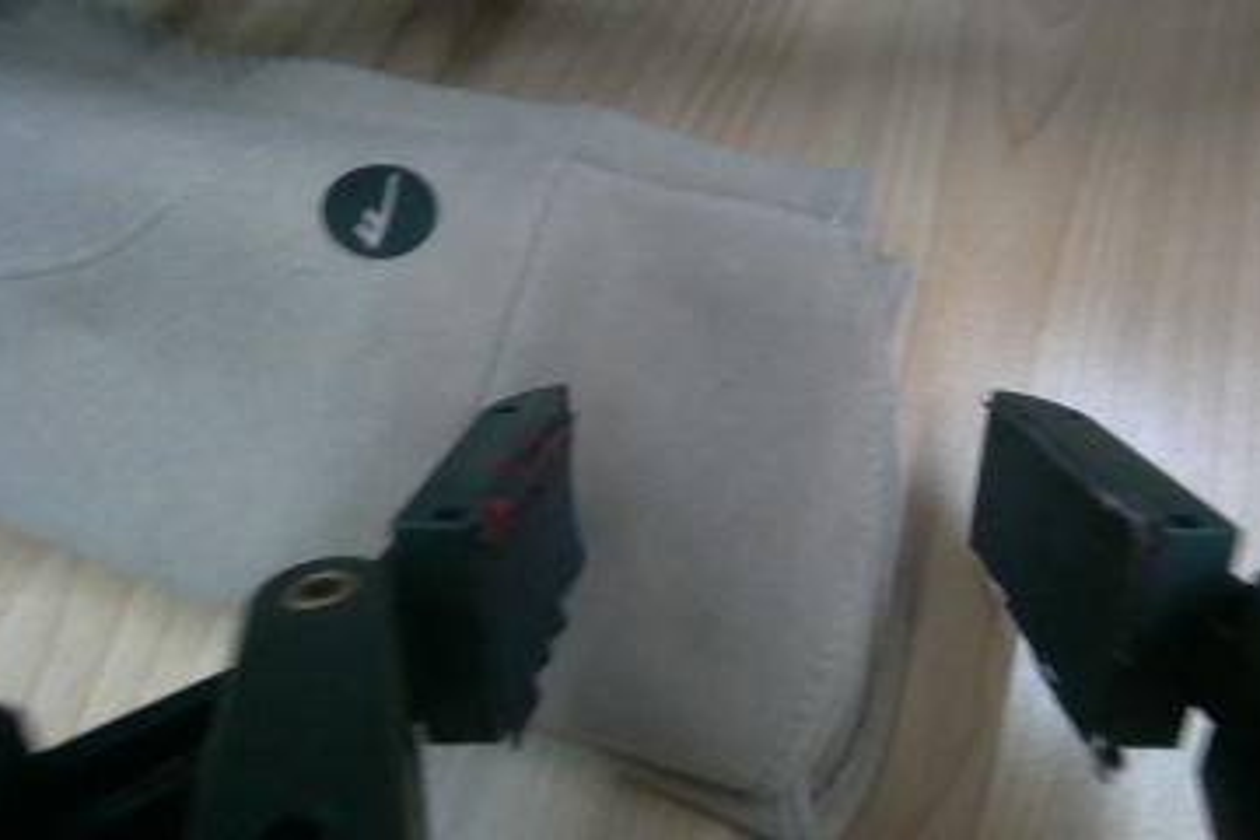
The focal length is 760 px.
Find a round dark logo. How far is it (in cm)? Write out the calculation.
Position in the image: (365, 225)
Endpoints: (327, 211), (435, 211)
Size in pixels = 435 - 327 = 108 px
Real size ≈ 1.5 cm
Depth = focal length · real size / size in pixels = 760 · 1.5 / 108 = 10.6 cm
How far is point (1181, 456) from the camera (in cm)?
11.2
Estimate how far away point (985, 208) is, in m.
0.132
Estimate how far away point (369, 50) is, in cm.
16.1
